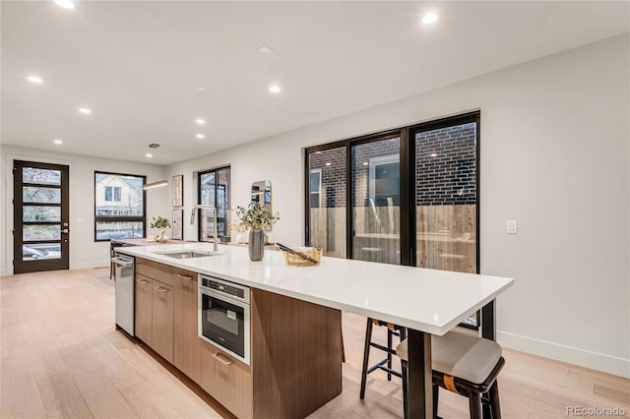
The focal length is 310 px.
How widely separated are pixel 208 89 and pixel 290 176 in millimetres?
1959

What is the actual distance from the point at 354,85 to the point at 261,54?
42.5 inches

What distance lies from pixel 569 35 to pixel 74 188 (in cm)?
860

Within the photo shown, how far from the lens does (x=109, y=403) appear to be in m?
1.99

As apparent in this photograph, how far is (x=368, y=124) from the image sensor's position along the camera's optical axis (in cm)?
401

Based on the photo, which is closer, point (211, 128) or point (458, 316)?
point (458, 316)

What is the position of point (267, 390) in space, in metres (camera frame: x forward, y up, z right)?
(1.64, -0.95, -0.25)

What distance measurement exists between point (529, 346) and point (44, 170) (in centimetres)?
876

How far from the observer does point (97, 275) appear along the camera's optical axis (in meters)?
6.23

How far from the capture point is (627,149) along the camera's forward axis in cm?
234

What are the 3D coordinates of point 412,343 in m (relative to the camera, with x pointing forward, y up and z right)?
(1.12, -0.48, 0.35)

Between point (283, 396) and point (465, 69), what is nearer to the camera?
point (283, 396)

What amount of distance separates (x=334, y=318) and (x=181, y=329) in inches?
42.3

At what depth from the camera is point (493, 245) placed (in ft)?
9.72

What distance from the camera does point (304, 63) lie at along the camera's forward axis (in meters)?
2.82

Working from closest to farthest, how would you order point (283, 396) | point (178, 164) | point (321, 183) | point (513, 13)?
point (283, 396) → point (513, 13) → point (321, 183) → point (178, 164)

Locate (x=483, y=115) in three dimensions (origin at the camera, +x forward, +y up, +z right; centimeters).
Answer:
(304, 91, 164)

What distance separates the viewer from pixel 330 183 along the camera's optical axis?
4625 millimetres

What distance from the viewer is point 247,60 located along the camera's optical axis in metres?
2.76

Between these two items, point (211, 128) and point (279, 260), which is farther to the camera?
point (211, 128)

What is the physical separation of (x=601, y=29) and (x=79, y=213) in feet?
29.1

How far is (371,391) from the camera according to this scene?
2.11 meters

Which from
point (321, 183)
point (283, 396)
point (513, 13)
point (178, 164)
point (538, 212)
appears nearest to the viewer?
point (283, 396)
